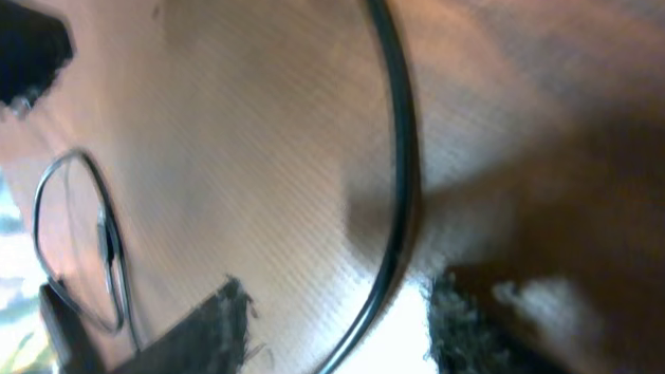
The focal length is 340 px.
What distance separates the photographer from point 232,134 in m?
0.140

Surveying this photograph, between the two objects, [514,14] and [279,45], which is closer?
[514,14]

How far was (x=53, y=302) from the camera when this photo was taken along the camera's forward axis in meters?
0.386

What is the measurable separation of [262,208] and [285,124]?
3.6 centimetres

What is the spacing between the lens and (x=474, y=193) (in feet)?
0.269

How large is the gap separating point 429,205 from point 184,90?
12.7 centimetres

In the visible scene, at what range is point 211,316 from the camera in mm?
79

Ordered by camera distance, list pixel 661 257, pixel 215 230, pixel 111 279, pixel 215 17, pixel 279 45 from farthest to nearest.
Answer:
1. pixel 111 279
2. pixel 215 230
3. pixel 215 17
4. pixel 279 45
5. pixel 661 257

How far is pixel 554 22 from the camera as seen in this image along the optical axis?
6.7 cm

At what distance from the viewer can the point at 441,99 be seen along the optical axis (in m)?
0.083

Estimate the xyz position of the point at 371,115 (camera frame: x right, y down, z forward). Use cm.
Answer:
(1.1, -2.0, 9.7)

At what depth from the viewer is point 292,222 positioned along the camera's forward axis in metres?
0.124

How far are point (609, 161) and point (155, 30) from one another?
0.188 metres

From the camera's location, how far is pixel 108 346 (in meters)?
0.311

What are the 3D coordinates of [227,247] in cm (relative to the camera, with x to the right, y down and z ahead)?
(-4.7, 2.8, 15.5)

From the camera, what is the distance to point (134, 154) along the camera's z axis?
0.679ft

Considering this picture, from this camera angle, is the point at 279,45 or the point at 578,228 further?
the point at 279,45

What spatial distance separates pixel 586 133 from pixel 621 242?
2.2cm

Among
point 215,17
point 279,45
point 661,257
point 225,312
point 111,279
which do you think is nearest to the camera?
point 661,257

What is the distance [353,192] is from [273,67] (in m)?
0.053

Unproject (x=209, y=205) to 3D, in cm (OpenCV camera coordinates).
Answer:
(-5.7, 0.9, 15.9)
